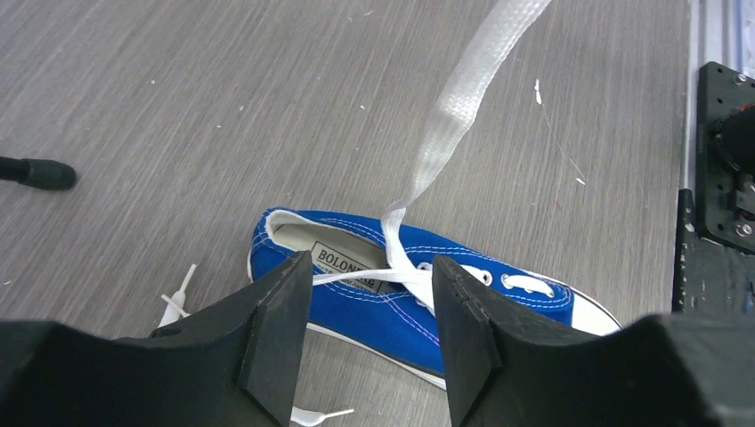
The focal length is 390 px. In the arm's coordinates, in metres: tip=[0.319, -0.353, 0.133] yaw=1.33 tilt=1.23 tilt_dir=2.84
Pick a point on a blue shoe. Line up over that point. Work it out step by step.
Blue shoe: pixel (365, 310)
Where the gripper would land: (352, 287)
Offset right in the image ≈ 0.008 m
Offset up in the image ≈ -0.011 m
Image right, in the arm's axes = (cos(yaw), sin(yaw)) = (cos(1.33), sin(1.33)) = (0.238, 0.971)
Image up, in the arm's axes = (-sin(yaw), cos(yaw)) = (-0.971, 0.238)
Move = offset right × image right + offset up × image up = 0.008 × (0.238, 0.971) + (-0.011) × (-0.971, 0.238) = (0.013, 0.005) m
Goal = tip + move = (0.319, -0.353) + (0.013, 0.005) = (0.332, -0.348) m
Length of the move = √(0.013² + 0.005²) = 0.014 m
Lined up already (within 0.02 m)? 0.014 < 0.02, so yes
